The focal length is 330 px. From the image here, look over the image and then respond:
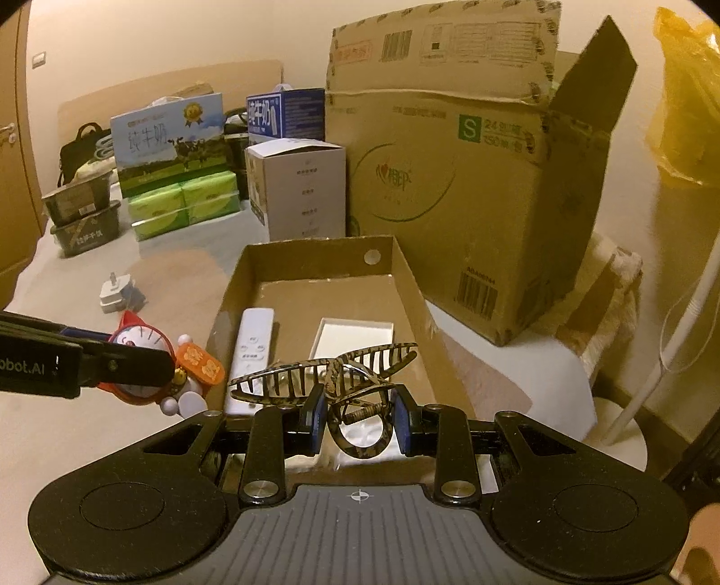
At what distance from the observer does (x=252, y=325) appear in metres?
0.375

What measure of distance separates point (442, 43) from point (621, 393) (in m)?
1.041

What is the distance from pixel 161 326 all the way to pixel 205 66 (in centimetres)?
172.9

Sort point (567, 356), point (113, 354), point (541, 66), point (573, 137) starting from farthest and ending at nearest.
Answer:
point (567, 356), point (573, 137), point (541, 66), point (113, 354)

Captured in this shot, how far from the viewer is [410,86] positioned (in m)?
0.337

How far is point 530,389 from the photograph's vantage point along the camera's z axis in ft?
1.069

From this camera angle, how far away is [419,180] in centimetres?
38.8

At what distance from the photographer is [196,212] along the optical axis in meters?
0.684

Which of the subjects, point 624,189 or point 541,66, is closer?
point 541,66

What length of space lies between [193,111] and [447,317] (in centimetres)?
69.7

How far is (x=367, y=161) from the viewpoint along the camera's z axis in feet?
1.501

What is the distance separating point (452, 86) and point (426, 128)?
6.3cm

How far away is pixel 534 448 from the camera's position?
7.3 centimetres

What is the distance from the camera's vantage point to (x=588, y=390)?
0.349 meters

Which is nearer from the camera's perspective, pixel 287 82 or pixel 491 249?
pixel 491 249

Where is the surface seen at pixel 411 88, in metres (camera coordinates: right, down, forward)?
(0.064, -0.267, 0.338)

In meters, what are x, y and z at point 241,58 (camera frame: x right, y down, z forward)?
(-0.662, -1.433, 1.426)

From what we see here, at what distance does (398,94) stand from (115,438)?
1.667 ft

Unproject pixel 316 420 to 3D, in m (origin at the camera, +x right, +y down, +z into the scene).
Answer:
(-0.012, 0.032, 0.095)

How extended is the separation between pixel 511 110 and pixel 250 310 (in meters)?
0.362

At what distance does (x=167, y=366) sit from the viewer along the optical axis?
0.139m

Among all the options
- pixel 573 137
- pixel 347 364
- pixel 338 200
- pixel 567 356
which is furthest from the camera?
pixel 338 200

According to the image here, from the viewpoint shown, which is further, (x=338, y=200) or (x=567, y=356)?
(x=338, y=200)
